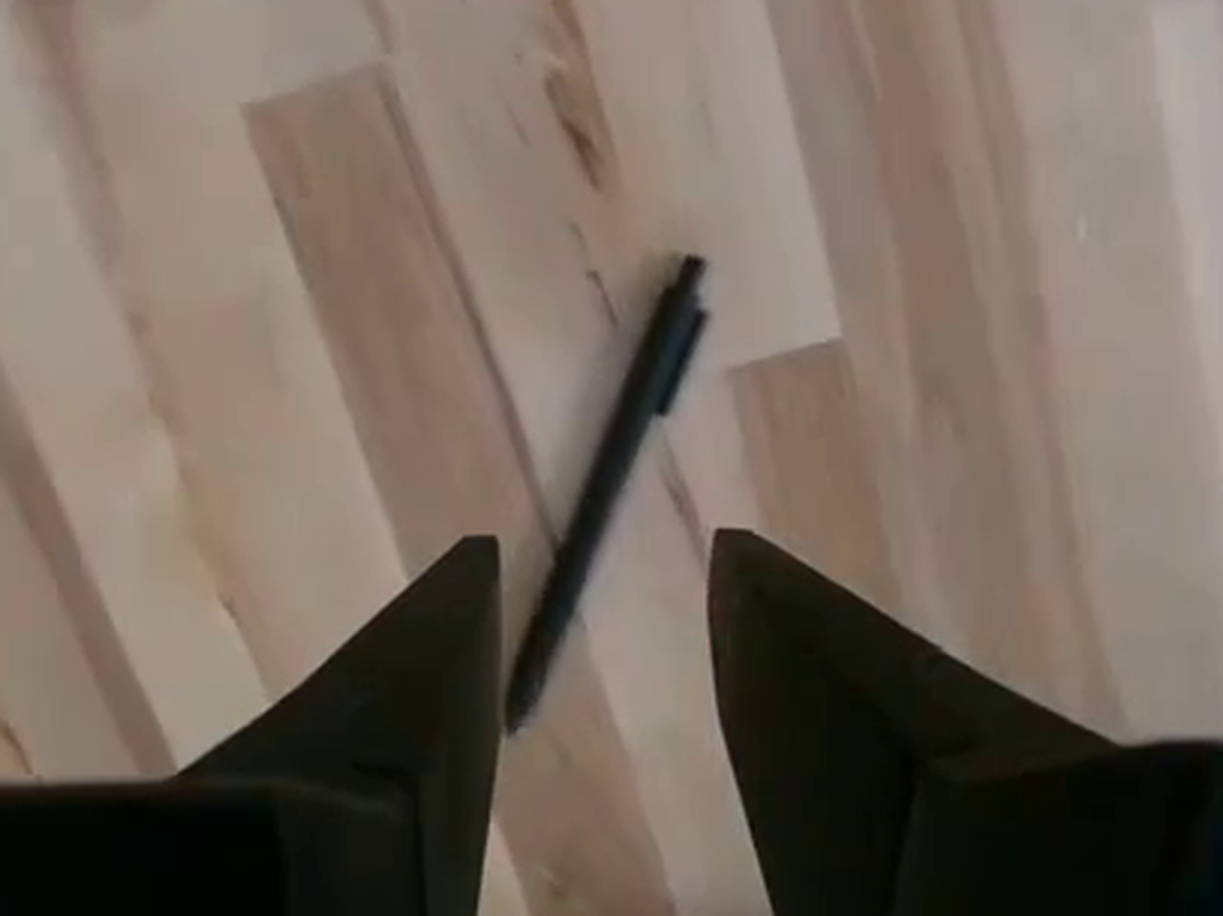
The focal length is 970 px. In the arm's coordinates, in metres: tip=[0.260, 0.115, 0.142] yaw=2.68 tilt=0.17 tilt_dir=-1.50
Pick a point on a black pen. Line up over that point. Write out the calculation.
Black pen: at (674, 331)
Spot straight below the gripper: (596, 351)
Offset right in the picture: about 0.020 m
Offset up in the picture: about 0.005 m
Picture right, in the arm's axes = (cos(yaw), sin(yaw)) = (cos(2.68), sin(2.68)) = (-0.895, 0.445)
Picture up, in the arm's axes = (-sin(yaw), cos(yaw)) = (-0.445, -0.895)
Move = offset right * picture right + offset up * picture up = 0.020 * (-0.895, 0.445) + 0.005 * (-0.445, -0.895) = (-0.020, 0.004) m
New position = tip + move = (0.260, 0.115) + (-0.020, 0.004) = (0.240, 0.119) m
Distance to move = sqrt((-0.020)^2 + 0.004^2) = 0.02040 m
Lined up before moving (within 0.02 m)? 0.02040 >= 0.02, so no
